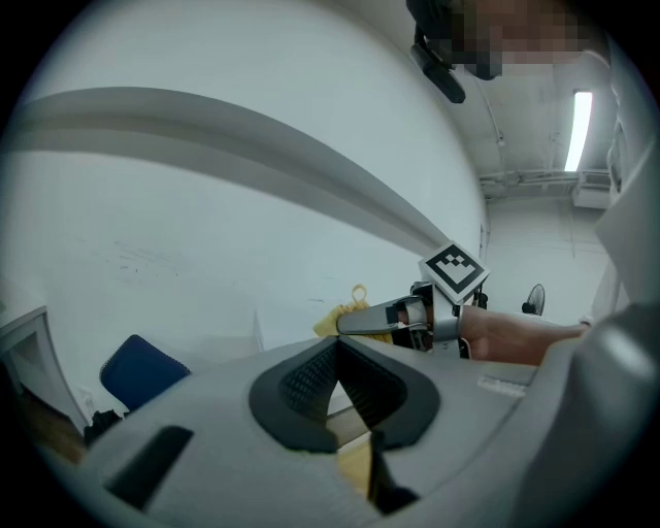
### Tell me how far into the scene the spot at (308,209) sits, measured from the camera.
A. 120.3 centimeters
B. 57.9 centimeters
B

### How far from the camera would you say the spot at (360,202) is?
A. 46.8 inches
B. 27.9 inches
B

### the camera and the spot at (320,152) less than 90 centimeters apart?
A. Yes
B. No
A

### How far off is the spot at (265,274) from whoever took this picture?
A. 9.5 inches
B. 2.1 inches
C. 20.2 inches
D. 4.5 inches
C

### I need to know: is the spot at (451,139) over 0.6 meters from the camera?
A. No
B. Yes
B

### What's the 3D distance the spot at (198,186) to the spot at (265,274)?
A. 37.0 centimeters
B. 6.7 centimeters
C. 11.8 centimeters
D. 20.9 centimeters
A

